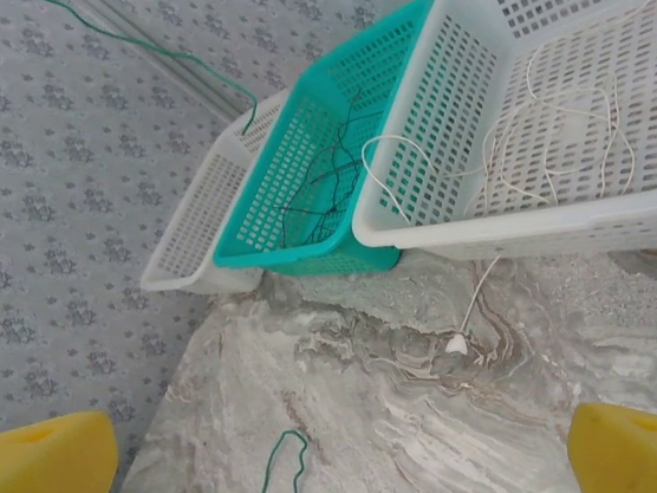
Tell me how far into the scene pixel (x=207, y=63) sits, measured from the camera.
859 mm
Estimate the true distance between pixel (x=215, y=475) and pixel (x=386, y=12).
635 mm
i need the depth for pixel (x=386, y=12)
635 mm
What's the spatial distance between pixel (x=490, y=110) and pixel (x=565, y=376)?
299 mm
